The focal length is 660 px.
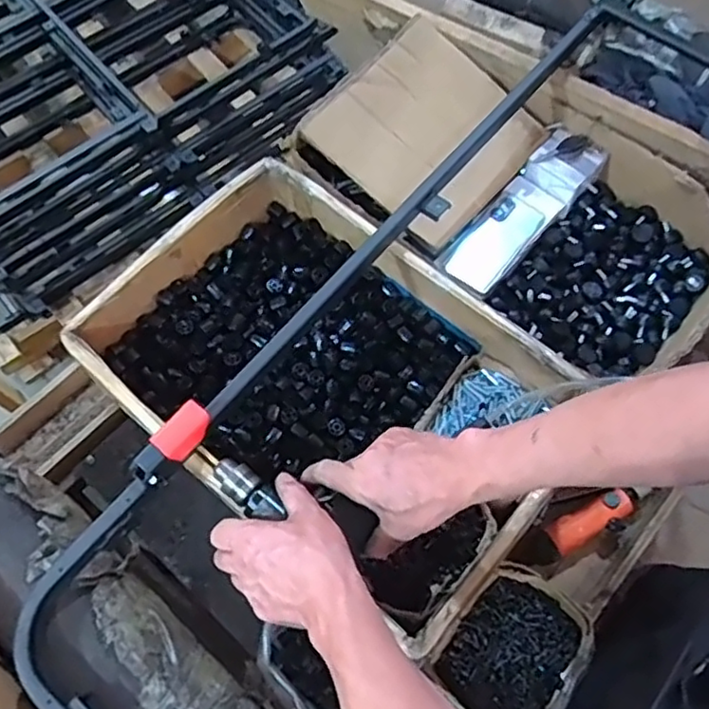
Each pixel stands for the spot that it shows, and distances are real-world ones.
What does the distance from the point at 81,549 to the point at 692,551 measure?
122.3 centimetres

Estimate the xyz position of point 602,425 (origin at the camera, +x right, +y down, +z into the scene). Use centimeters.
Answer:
(18.9, 5.4, 49.5)

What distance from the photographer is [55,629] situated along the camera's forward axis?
1.952 ft

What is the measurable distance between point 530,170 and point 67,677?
0.825 m

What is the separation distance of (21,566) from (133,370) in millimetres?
256

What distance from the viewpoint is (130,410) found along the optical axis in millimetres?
716

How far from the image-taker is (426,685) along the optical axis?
0.482m

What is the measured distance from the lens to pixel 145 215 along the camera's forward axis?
172.2 centimetres

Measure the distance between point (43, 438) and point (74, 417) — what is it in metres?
0.049

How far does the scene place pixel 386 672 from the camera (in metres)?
0.473

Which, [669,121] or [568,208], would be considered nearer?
[669,121]

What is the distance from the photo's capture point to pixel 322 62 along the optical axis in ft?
5.809

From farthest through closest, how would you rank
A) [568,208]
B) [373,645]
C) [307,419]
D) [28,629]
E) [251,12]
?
1. [251,12]
2. [568,208]
3. [307,419]
4. [28,629]
5. [373,645]

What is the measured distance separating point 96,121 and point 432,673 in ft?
6.059

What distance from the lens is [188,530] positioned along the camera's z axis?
0.845 metres

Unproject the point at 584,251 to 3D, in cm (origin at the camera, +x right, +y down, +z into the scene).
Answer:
(32.8, -14.7, 92.5)

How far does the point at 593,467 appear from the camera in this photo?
50.7 cm

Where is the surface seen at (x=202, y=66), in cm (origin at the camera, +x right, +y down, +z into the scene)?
(-46.9, -89.1, 202.8)

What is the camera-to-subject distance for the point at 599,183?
95.2 cm

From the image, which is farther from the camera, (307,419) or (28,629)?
(307,419)

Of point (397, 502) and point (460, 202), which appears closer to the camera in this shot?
point (397, 502)

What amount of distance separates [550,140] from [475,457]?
581mm

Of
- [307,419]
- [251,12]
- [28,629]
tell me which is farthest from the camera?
[251,12]
